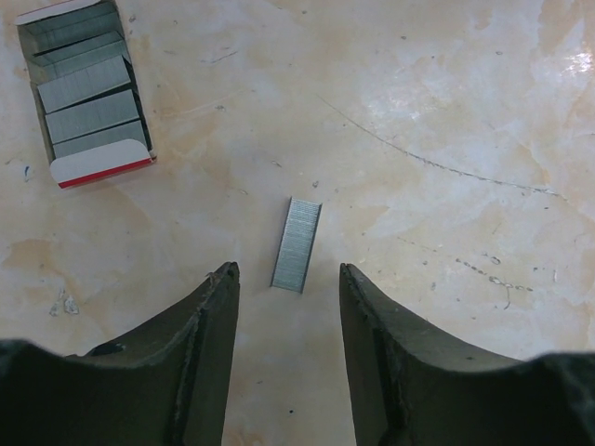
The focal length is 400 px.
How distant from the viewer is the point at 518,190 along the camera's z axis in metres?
0.16

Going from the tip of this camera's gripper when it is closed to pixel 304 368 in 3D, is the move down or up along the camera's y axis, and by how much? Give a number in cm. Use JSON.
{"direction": "down", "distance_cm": 3.8}

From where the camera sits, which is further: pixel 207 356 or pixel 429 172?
pixel 429 172

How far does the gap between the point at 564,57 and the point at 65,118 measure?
0.20 metres

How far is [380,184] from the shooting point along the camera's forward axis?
0.537 ft

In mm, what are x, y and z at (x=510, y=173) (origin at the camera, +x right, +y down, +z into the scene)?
(87, -20, 164)

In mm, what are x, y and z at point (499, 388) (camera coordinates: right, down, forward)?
(21, 17, 42)

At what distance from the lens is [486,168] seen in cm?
16.4

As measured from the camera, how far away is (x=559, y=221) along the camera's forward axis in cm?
16.3

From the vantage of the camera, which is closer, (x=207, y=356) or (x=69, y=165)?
(x=207, y=356)

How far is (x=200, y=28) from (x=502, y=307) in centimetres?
16.8

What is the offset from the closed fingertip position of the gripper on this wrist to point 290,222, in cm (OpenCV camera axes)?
(0.1, -1.9, 1.3)

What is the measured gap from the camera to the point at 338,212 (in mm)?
163

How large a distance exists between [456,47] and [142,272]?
0.520 ft

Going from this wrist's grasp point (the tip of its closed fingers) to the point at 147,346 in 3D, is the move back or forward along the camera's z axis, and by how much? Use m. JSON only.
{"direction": "back", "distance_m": 0.074}

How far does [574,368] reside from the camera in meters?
0.03

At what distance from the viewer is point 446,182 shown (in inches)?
6.45

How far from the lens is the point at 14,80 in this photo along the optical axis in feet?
0.54

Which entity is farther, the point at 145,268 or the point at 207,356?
the point at 145,268

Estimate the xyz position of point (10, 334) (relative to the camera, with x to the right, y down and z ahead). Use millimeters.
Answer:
(-116, 45, 158)

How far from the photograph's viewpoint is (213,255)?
0.529 ft

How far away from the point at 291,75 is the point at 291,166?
0.125ft

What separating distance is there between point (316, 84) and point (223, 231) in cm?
7.2

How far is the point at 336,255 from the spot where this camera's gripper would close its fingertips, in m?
0.02

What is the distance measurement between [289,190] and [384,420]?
0.10 m
